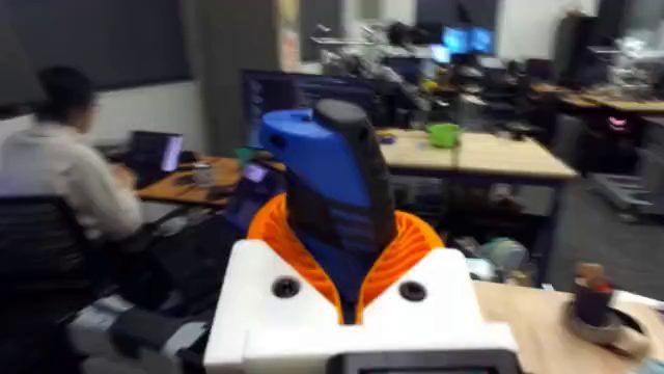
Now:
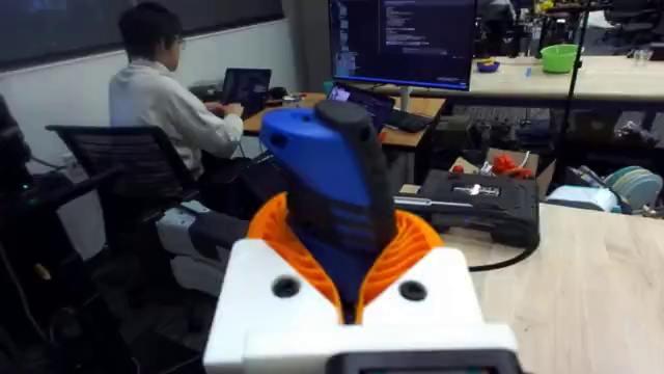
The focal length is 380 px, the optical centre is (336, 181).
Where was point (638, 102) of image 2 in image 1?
[507, 176]
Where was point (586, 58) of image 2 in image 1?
[466, 136]
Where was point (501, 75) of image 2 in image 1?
[399, 147]
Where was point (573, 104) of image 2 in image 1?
[457, 176]
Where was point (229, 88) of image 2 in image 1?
[135, 151]
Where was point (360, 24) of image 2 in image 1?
[273, 101]
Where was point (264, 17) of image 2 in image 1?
[173, 78]
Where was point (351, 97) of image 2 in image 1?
[264, 173]
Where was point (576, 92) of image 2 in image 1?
[460, 167]
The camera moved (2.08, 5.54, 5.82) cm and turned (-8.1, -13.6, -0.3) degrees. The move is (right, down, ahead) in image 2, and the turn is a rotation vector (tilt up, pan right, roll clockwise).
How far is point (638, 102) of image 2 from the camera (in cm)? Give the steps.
Match in image 1: (507, 176)
Lens distortion: small
Corrected for the turn = (507, 176) rotated by (8.1, 13.6, 0.3) degrees = (635, 118)
Parallax in y = 118 − 102 = 16 px
Pixels from centre = 118 − 181 = -63 px
Depth = (focal length × move down − pixels from centre × move ahead) / parallax = (380 × 5.54 − (-63) × 5.82) / 16 = (2105.2 − (-366.66)) / 16 = 2471.86 / 16 = 154.5 cm
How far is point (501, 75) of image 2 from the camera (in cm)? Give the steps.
Match in image 1: (399, 147)
Lens distortion: small
Corrected for the turn = (399, 147) rotated by (8.1, 13.6, 0.3) degrees = (501, 88)
Parallax in y = 88 − 75 = 13 px
Pixels from centre = 88 − 181 = -93 px
Depth = (focal length × move down − pixels from centre × move ahead) / parallax = (380 × 5.54 − (-93) × 5.82) / 13 = (2105.2 − (-541.26)) / 13 = 2646.46 / 13 = 203.6 cm
